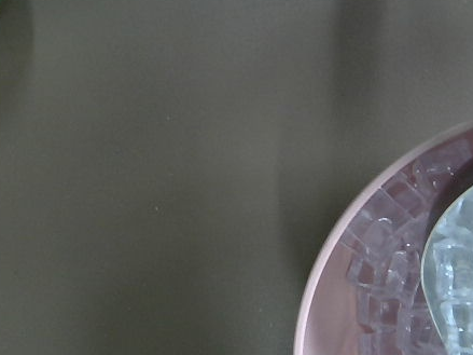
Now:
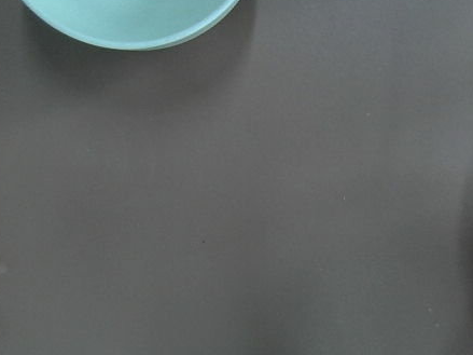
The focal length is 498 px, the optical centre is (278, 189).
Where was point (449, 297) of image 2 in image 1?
[279, 294]
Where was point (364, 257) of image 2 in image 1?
[186, 265]
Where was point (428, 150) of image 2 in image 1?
[235, 147]
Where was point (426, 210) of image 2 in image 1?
[242, 209]
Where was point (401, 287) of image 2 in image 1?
[228, 291]
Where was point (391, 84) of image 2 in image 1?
[187, 83]
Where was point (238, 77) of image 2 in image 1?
[24, 94]
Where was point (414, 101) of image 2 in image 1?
[213, 98]
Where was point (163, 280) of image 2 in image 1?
out of view
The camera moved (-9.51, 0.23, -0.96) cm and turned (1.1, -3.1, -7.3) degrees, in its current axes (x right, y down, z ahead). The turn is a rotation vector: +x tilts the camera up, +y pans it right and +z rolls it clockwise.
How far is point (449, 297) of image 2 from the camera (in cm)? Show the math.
Same point in image 1: (279, 294)
Lens distortion: small
Without the rotation = (279, 294) rotated by (-1.1, 3.1, 7.3) degrees = (292, 305)
Disparity in x = 292 - 449 = -157 px
Pixels from centre = 292 - 278 = 14 px
Depth = (focal length × move right - pixels from centre × move ahead) / disparity = (498 × (-9.51) - 14 × (-0.96)) / (-157) = (-4735.98 - (-13.44)) / (-157) = -4722.54 / (-157) = 30.1 cm
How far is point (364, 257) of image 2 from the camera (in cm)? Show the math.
Same point in image 1: (186, 265)
Lens distortion: small
Without the rotation = (186, 265) rotated by (-1.1, 3.1, 7.3) degrees = (204, 264)
Disparity in x = 204 - 364 = -160 px
Pixels from centre = 204 - 278 = -74 px
Depth = (focal length × move right - pixels from centre × move ahead) / disparity = (498 × (-9.51) - (-74) × (-0.96)) / (-160) = (-4735.98 - 71.04) / (-160) = -4807.02 / (-160) = 30.0 cm
